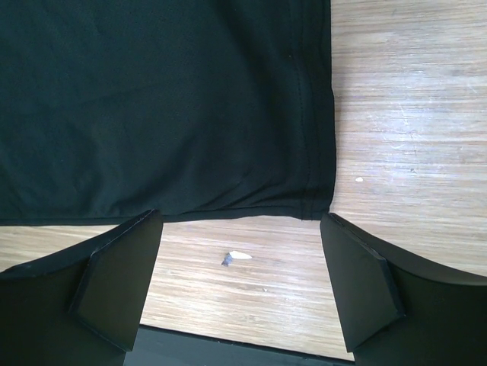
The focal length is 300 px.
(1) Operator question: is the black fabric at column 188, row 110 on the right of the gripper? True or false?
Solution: False.
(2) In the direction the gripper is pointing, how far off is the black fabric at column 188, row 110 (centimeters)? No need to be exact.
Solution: 8
